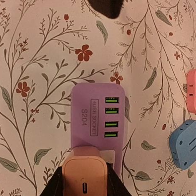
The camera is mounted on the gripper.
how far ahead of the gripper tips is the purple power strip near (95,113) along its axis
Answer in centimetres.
roughly 4.4 cm
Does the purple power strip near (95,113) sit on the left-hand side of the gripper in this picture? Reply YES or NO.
NO
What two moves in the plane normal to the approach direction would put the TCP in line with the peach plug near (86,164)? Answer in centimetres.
right 0.1 cm, then up 1.9 cm
